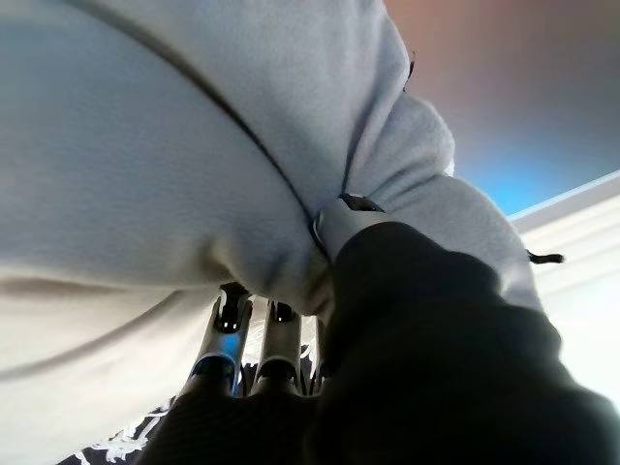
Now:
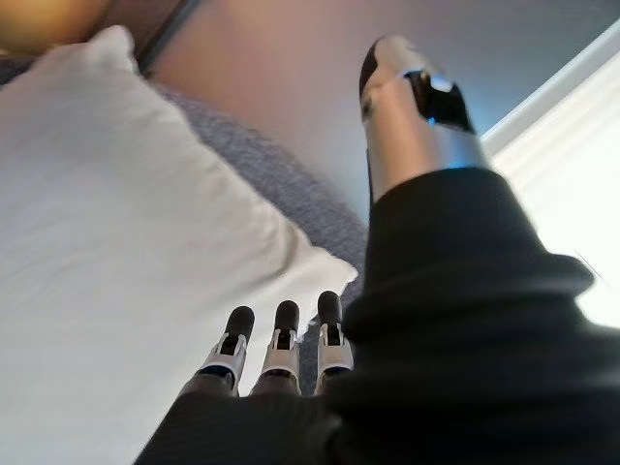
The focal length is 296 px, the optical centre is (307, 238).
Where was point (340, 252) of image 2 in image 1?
hidden
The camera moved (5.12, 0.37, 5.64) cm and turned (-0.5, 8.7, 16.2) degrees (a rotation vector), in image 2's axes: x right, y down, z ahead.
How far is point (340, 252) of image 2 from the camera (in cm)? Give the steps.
In image 1: hidden, so can't triangulate
Depth by eye ≈ 45.2 cm
